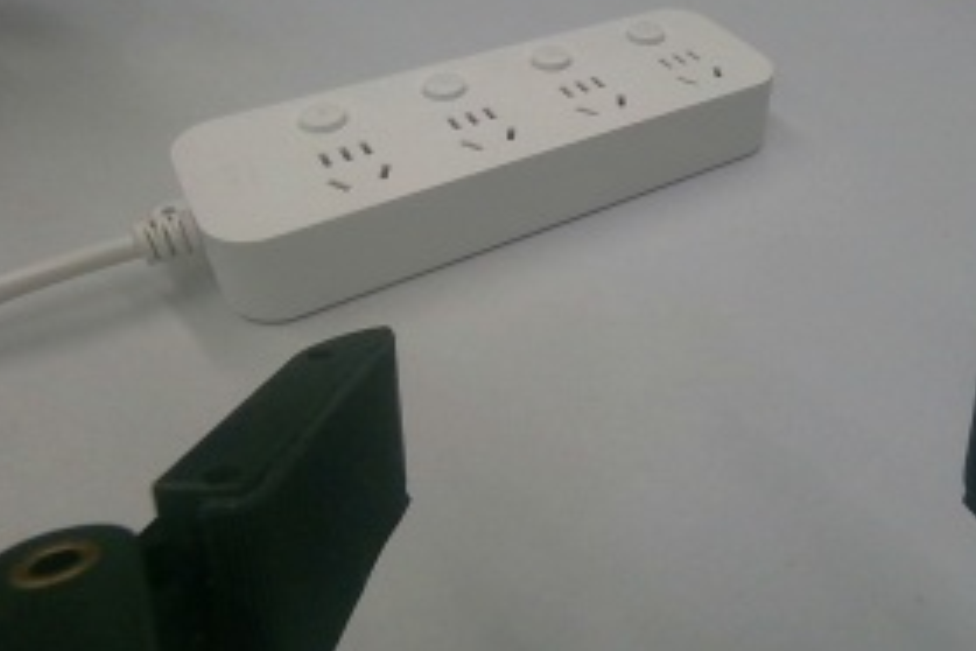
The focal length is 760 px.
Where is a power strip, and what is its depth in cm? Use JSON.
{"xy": [358, 183], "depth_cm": 22.3}
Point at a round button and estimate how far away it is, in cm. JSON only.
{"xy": [446, 85], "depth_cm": 26.2}
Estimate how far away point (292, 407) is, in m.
0.076
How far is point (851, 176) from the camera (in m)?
0.295
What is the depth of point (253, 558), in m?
0.063
